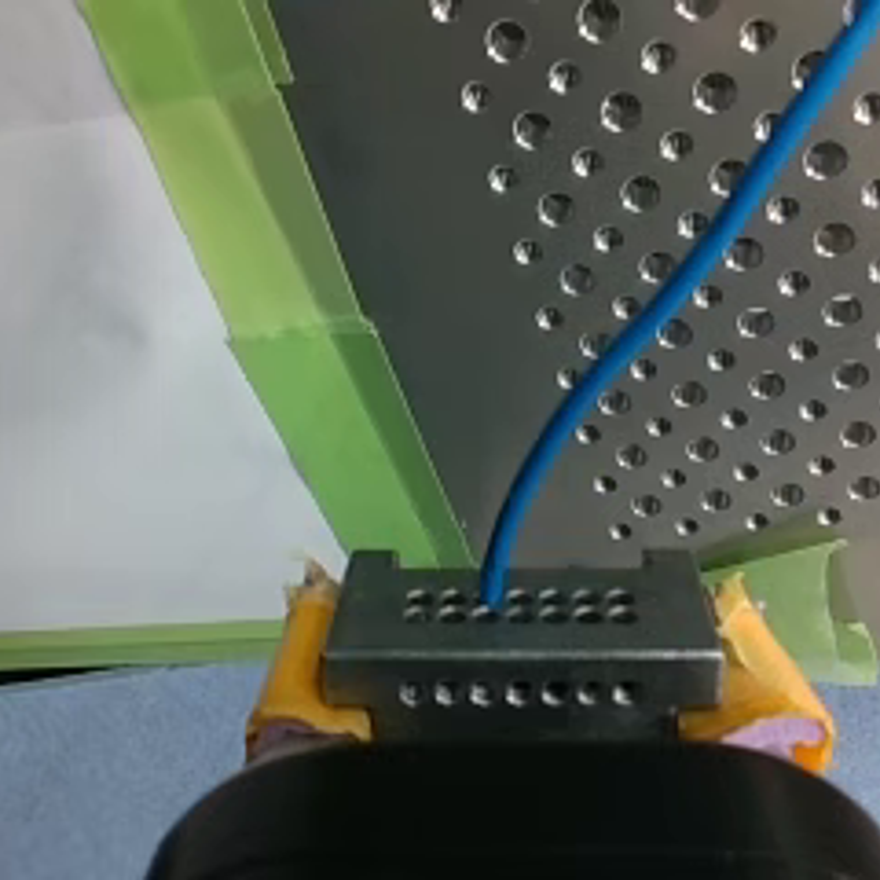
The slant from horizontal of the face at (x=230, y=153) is 1°.
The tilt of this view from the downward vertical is 45°.
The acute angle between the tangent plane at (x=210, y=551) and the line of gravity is 88°.
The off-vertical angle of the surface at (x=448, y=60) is 90°.
